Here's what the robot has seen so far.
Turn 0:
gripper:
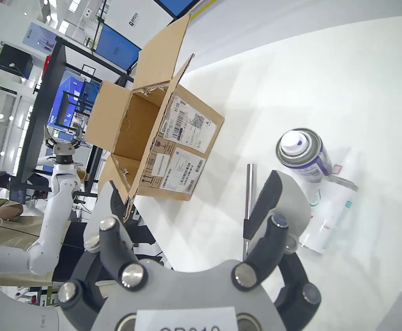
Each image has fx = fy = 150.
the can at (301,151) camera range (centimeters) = 14.5
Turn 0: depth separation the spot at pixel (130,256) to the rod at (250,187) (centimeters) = 20.6
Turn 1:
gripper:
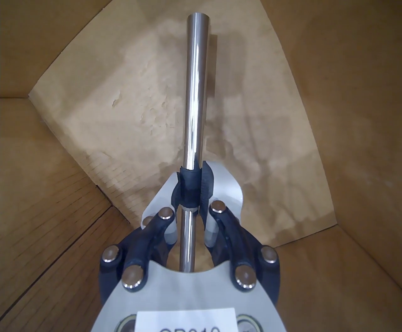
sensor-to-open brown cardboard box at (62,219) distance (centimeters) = 12.6
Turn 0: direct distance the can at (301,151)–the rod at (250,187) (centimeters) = 14.1
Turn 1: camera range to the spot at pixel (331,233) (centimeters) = 16.1
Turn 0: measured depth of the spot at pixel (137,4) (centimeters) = 225.2
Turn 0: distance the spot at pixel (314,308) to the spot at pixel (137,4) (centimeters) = 362.2
